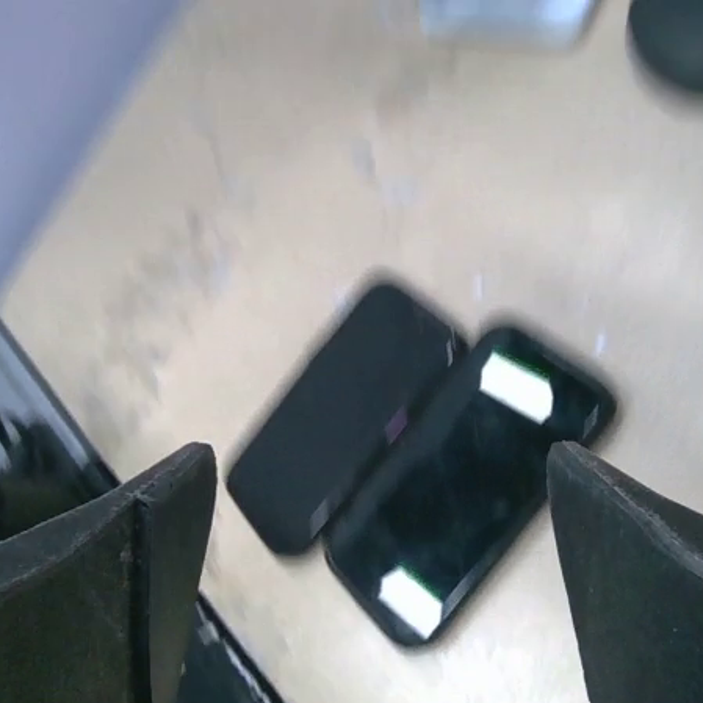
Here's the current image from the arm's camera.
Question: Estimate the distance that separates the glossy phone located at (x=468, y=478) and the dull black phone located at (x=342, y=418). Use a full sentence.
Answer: The real-world distance between the glossy phone located at (x=468, y=478) and the dull black phone located at (x=342, y=418) is approximately 7.8 centimeters.

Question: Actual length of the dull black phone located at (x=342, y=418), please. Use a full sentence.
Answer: The length of the dull black phone located at (x=342, y=418) is about 14.9 centimeters.

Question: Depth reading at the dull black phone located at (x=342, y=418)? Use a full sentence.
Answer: Along the camera's viewing axis, the dull black phone located at (x=342, y=418) is 35.5 centimeters out.

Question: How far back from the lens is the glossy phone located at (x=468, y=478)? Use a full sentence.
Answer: The camera is separated from the glossy phone located at (x=468, y=478) by 31.3 centimeters.

